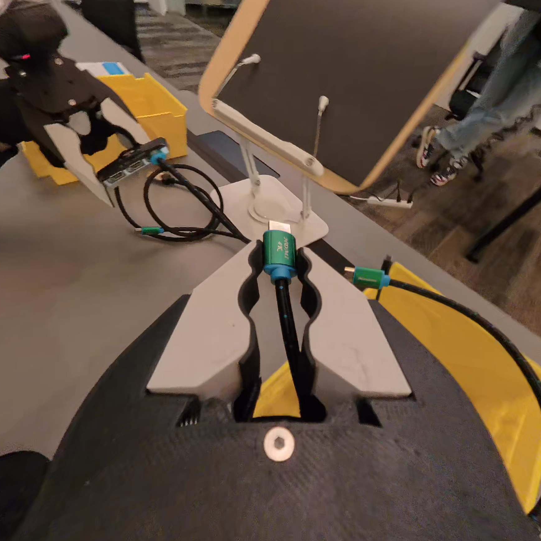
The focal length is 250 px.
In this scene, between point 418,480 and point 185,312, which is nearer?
point 418,480

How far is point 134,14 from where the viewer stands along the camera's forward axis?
1.22m

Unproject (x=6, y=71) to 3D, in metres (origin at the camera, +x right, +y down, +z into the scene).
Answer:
(-0.275, -0.208, 0.273)

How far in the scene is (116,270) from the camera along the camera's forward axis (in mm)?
403

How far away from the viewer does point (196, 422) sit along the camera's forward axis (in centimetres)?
6.3

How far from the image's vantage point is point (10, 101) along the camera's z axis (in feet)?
1.02

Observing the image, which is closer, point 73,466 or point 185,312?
point 73,466

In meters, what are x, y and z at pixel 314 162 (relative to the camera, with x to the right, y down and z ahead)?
(0.058, -0.140, 0.322)

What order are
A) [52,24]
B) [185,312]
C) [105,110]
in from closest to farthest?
[185,312]
[52,24]
[105,110]

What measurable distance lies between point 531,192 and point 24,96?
3.19 metres

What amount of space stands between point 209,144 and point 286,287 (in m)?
0.65

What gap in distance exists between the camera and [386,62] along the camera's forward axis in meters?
0.31

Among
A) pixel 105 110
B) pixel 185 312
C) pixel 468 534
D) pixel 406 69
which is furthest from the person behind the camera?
pixel 105 110

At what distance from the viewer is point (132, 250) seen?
16.92 inches

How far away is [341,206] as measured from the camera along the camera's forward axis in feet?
1.86

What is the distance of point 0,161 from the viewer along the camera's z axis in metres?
0.36

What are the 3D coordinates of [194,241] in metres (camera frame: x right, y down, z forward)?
(-0.136, -0.053, 0.455)

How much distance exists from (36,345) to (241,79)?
469 millimetres

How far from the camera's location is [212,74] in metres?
0.42

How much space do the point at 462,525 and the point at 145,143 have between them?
422 millimetres

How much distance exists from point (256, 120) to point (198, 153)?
0.30m

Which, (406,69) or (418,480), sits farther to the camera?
(406,69)

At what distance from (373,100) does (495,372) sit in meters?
0.37
